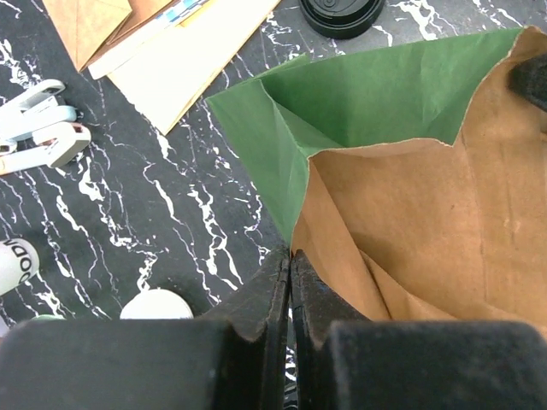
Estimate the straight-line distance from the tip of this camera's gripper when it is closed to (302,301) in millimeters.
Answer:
62

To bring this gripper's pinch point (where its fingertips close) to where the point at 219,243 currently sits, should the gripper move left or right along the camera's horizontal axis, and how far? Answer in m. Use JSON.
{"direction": "left", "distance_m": 0.074}

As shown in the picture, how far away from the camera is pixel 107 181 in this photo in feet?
1.610

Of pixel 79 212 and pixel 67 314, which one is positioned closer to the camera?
pixel 79 212

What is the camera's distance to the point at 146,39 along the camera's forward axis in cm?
41.4

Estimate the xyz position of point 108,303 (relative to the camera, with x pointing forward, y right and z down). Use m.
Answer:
(0.527, -0.231, 0.138)

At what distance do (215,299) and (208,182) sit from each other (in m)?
0.153

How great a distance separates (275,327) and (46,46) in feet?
1.785

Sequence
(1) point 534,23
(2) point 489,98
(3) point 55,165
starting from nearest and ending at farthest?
(2) point 489,98, (1) point 534,23, (3) point 55,165

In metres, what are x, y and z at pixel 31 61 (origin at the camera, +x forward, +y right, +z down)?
(0.487, -0.308, -0.183)

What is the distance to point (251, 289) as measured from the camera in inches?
3.79

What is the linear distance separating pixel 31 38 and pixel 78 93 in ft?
0.301

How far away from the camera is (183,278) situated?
48.9 cm

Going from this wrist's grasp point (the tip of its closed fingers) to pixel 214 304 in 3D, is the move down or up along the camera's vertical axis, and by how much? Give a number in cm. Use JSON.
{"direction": "down", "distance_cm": 11.1}

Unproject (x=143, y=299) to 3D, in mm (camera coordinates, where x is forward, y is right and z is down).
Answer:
(474, -164, 119)

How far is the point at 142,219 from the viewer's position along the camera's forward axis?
48.8 centimetres

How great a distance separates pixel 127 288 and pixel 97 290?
0.165ft

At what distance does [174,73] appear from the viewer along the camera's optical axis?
43.6 centimetres

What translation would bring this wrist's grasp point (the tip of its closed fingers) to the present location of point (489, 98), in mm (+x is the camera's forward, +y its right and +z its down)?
(10, 90, -67)

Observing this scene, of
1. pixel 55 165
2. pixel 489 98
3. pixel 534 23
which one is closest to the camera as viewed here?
pixel 489 98

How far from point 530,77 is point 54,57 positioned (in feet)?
1.713

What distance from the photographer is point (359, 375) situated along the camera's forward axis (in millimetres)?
30

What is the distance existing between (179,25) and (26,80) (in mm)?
230

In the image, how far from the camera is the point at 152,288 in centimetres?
50.4

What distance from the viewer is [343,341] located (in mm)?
32

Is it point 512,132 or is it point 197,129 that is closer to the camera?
point 512,132
